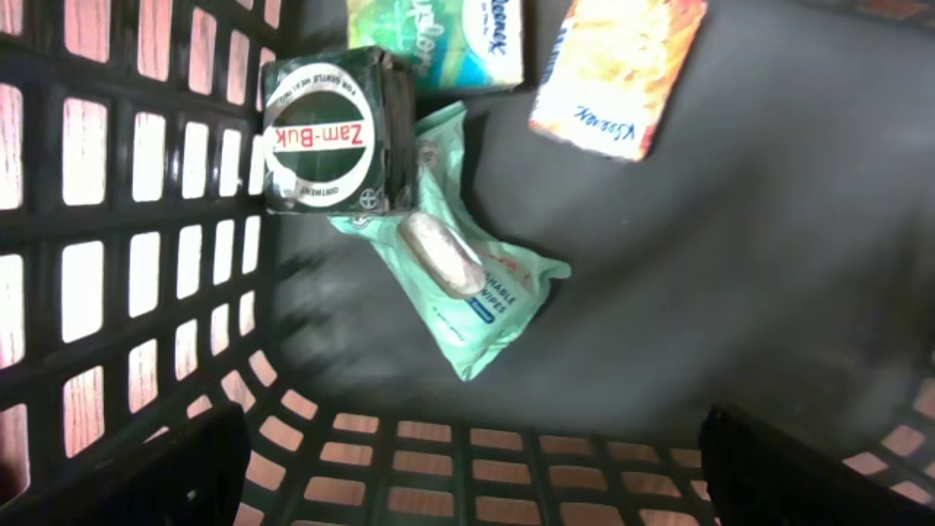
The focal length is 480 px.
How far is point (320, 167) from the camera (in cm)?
19.0
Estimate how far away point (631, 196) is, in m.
0.245
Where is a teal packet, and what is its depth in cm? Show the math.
Location: (456, 37)
Edge pixels: (349, 46), (522, 46)
Span in pixels = 522 − 349 = 173 px
Physical span ≈ 7.4 cm
Distance = focal length × physical span / span in pixels = 480 × 7.4 / 173 = 20.5 cm
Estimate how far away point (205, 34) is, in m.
0.154
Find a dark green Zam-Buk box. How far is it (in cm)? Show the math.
Location: (339, 95)
Edge pixels: (336, 52), (340, 213)
Span in pixels = √((340 − 336)² + (213 − 52)²) = 161 px
Physical span ≈ 6.1 cm
Distance = focal length × physical span / span in pixels = 480 × 6.1 / 161 = 18.2 cm
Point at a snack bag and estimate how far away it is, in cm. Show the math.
Location: (624, 38)
Edge pixels: (557, 42), (673, 86)
Span in pixels = √((673 − 557)² + (86 − 42)²) = 124 px
Physical span ≈ 5.5 cm
Distance = focal length × physical span / span in pixels = 480 × 5.5 / 124 = 21.3 cm
